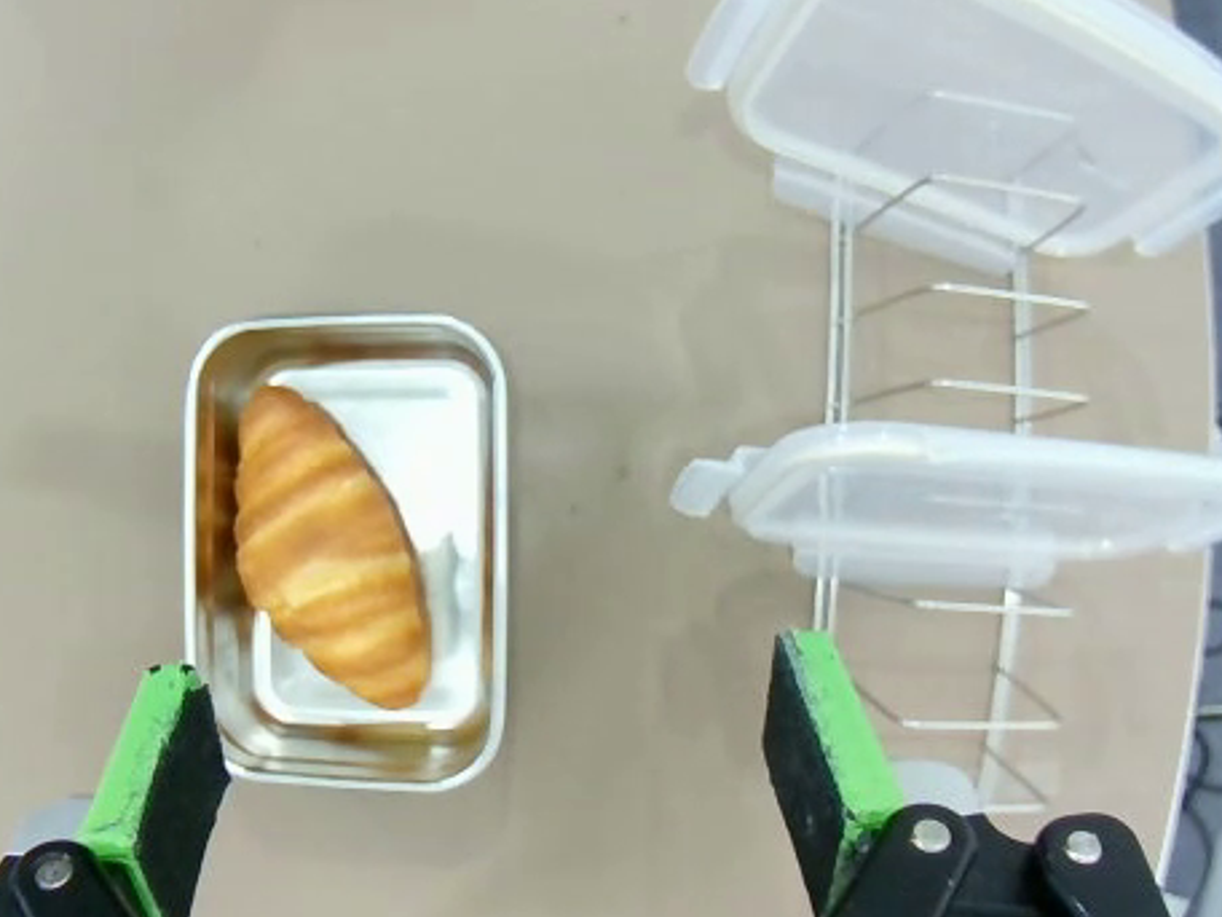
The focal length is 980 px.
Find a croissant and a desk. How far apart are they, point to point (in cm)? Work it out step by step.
Croissant: pixel (333, 545), depth ≈ 38.2 cm
Desk: pixel (22, 103), depth ≈ 44.9 cm
Gap in the image plane ≈ 28.1 cm
Depth gap = 44.9 − 38.2 = 6.7 cm
Straight-line distance = √(gap in the image plane² + depth gap²) = √(28.1² + 6.7²) = 28.9 cm
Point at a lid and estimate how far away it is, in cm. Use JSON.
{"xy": [971, 49], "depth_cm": 28.3}
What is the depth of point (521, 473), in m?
0.42
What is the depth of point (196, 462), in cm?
37.8
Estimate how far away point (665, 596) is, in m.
0.41
